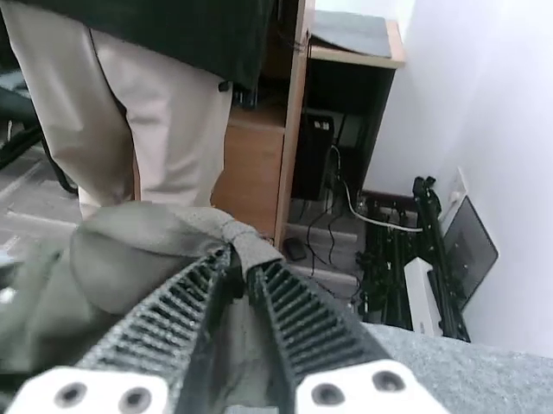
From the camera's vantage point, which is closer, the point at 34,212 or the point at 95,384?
the point at 95,384

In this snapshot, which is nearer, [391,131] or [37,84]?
[37,84]

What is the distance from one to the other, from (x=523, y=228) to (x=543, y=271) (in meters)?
0.103

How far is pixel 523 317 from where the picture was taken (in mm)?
762

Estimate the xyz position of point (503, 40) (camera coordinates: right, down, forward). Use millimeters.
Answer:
(541, -375, 918)

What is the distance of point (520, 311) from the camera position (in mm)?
773

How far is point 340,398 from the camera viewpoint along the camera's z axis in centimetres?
7.5

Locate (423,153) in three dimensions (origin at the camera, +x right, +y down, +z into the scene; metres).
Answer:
(0.469, -0.149, 1.211)

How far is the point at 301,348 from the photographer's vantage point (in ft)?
0.296

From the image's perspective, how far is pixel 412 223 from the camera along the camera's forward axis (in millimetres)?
1277

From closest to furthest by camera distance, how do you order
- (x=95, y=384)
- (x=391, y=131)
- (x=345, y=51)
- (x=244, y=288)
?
(x=95, y=384), (x=244, y=288), (x=345, y=51), (x=391, y=131)

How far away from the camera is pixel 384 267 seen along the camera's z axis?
1.134 m

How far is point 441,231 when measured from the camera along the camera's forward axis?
1.150 meters

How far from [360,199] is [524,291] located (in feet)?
2.204

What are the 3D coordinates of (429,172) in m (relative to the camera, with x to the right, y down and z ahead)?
(0.499, -0.089, 1.239)

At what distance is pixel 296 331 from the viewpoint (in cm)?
9.5

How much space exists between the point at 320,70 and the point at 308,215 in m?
0.496

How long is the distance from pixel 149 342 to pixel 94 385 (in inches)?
0.64

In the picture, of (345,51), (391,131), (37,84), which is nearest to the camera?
(37,84)

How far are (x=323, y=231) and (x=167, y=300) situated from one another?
1.245 meters

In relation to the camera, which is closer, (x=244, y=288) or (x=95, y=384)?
(x=95, y=384)

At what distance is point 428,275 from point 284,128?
1.817ft

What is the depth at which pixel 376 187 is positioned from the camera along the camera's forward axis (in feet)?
4.455
